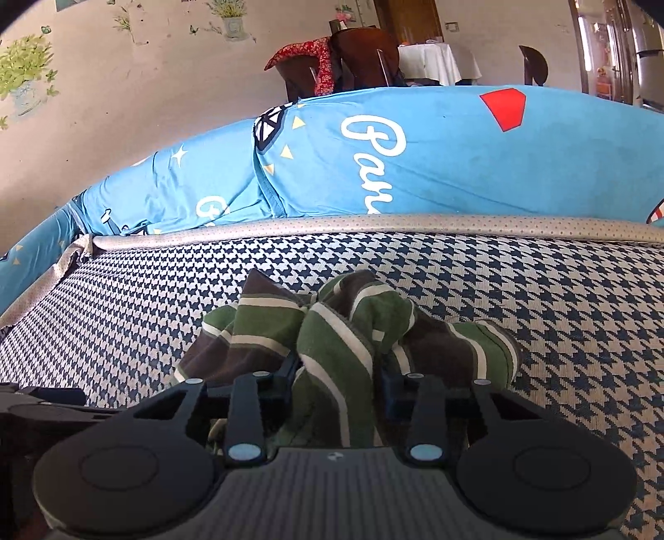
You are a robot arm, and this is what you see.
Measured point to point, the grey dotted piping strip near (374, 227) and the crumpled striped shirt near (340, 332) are 26.6 centimetres apart.
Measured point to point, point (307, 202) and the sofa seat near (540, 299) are 31.6 centimetres apart.
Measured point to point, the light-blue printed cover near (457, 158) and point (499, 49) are 367.9 centimetres apart.
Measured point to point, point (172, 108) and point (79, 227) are 87.0 centimetres apart.
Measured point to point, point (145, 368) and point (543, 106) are 54.6 centimetres apart.
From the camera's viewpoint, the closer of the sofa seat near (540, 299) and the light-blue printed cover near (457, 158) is the sofa seat.
